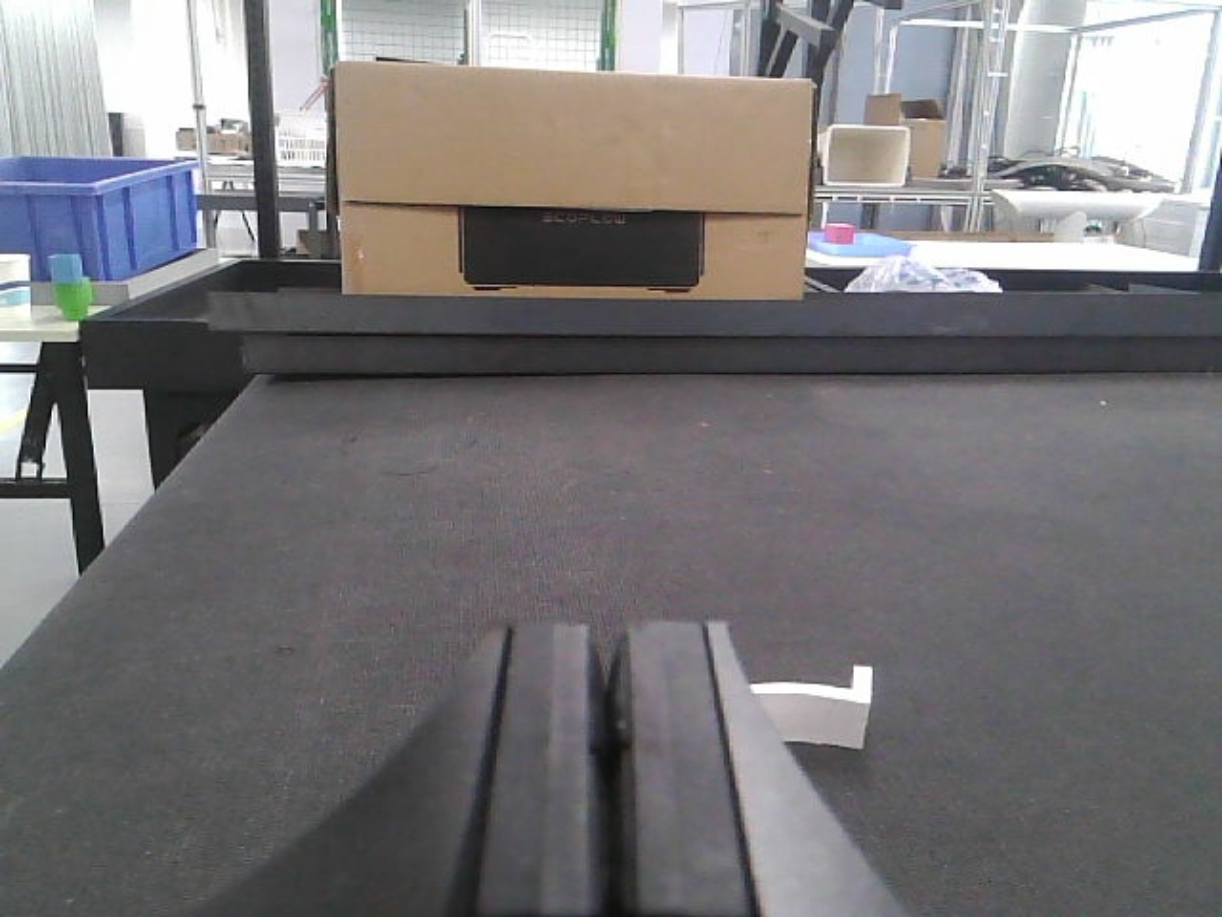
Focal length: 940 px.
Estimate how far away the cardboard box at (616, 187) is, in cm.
91.0
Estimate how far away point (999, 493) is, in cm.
65.9
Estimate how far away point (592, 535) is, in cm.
57.1
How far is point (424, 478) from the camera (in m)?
0.660
